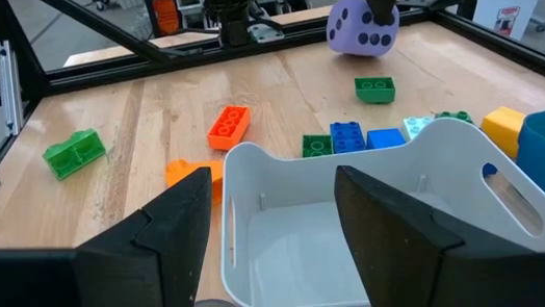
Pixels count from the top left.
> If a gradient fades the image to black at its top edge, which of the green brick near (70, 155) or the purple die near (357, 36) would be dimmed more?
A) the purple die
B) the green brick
A)
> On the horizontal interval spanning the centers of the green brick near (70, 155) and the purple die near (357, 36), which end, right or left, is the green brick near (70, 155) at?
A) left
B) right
A)
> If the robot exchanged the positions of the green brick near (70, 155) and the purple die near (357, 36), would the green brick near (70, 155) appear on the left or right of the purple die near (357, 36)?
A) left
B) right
B)
